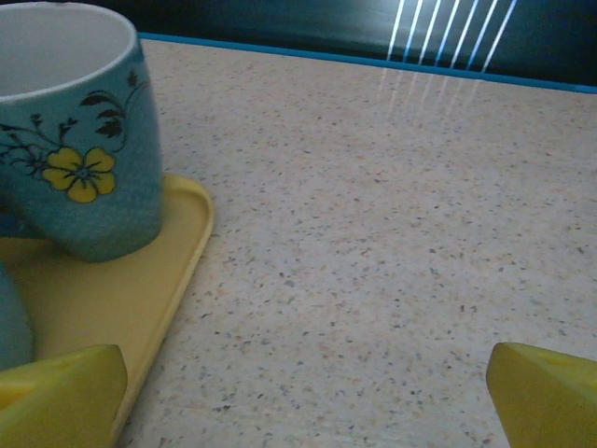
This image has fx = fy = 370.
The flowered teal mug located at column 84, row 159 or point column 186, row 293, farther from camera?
Point column 186, row 293 is further away.
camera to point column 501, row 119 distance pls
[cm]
33.0 cm, roughly.
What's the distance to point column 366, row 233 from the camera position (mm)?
Roughly 226 mm from the viewpoint.
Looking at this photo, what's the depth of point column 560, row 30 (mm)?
Approximately 377 mm.
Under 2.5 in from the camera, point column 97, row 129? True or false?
false
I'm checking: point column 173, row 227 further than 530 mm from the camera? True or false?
false
